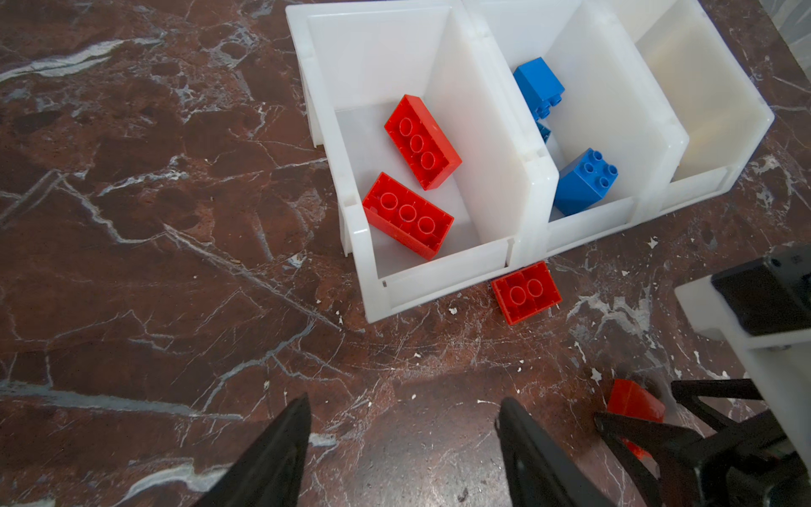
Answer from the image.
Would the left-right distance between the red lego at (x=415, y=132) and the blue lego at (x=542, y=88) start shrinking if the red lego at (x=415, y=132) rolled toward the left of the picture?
no
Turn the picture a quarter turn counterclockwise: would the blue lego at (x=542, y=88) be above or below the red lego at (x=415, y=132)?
above
